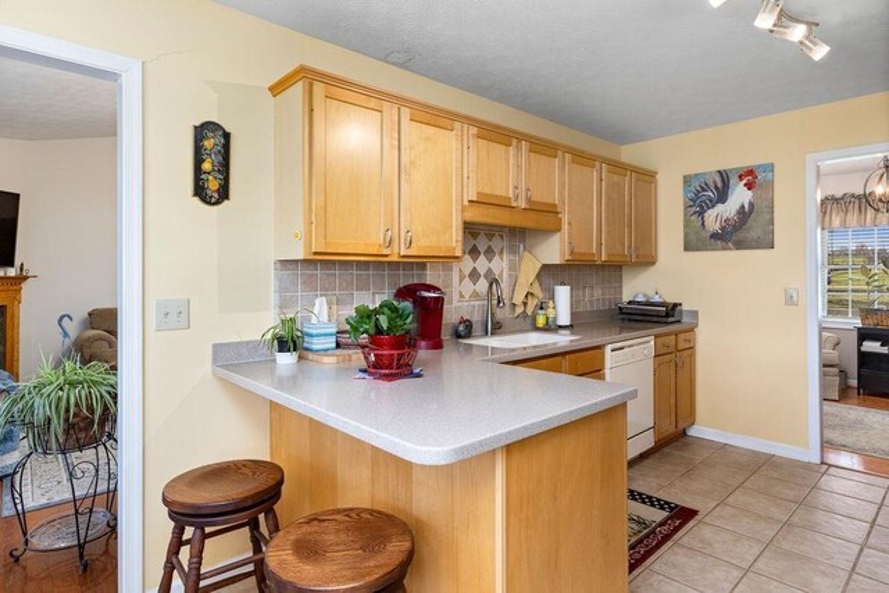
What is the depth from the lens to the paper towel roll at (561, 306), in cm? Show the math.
Edges: (562, 284), (562, 327)
Real size across the line of sight ≈ 31.1 cm
Size in pixels = 327 - 284 = 43 px
Focal length ≈ 490 px
Distance = focal length · real size / size in pixels = 490 · 31.1 / 43 = 354.4 cm
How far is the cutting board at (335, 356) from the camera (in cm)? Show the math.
Edges: (299, 356), (363, 356)
Real size across the line of sight ≈ 27.3 cm
Size in pixels = 363 - 299 = 64 px
Distance = focal length · real size / size in pixels = 490 · 27.3 / 64 = 209.0 cm
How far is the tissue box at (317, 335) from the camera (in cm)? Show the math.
Edges: (301, 336), (337, 336)
Real size across the line of sight ≈ 15.9 cm
Size in pixels = 337 - 301 = 36 px
Distance = focal length · real size / size in pixels = 490 · 15.9 / 36 = 216.4 cm
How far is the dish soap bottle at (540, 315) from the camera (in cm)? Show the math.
Edges: (540, 301), (541, 329)
Real size across the line of sight ≈ 19.7 cm
Size in pixels = √((541 - 540)² + (329 - 301)²) = 28 px
Distance = focal length · real size / size in pixels = 490 · 19.7 / 28 = 344.8 cm
